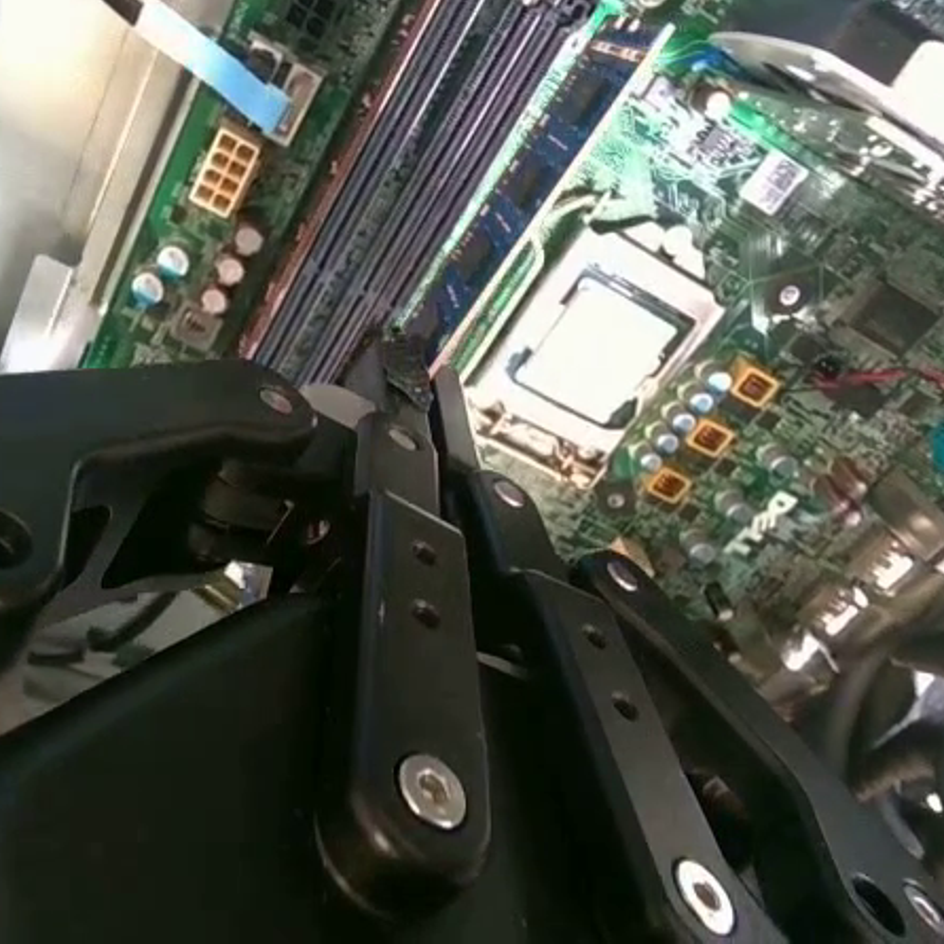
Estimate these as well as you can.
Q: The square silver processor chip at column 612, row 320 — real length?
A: ~0.066 m
